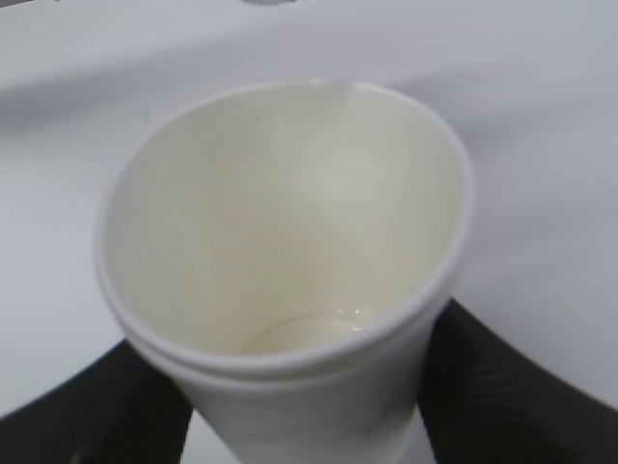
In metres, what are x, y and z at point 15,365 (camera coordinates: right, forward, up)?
(-0.138, 0.223, -0.071)

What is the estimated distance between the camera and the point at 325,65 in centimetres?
40.0

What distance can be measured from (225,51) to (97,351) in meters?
0.302

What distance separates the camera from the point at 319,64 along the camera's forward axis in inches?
15.85

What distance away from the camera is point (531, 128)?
0.310m

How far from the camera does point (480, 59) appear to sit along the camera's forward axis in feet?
1.242

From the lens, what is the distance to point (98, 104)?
0.389 meters

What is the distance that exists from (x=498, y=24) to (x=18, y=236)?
0.406m

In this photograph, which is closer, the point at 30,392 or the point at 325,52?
the point at 30,392

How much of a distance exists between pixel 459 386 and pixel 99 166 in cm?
30.2

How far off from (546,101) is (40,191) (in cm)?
34.7

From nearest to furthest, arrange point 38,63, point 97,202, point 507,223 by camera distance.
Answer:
point 507,223
point 97,202
point 38,63

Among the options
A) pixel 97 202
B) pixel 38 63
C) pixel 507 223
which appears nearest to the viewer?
pixel 507 223

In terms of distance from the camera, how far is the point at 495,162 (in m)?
0.290

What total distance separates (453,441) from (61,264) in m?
0.240

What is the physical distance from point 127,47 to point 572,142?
1.296ft

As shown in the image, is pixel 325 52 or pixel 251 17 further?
pixel 251 17

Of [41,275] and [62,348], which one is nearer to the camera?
[62,348]

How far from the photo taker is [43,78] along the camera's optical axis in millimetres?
433

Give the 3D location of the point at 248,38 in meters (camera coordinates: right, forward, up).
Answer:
(-0.059, 0.452, 0.167)

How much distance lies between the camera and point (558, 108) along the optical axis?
1.055 feet

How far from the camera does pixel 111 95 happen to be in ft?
1.309

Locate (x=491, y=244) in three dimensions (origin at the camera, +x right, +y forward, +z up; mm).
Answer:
(93, 246, -15)
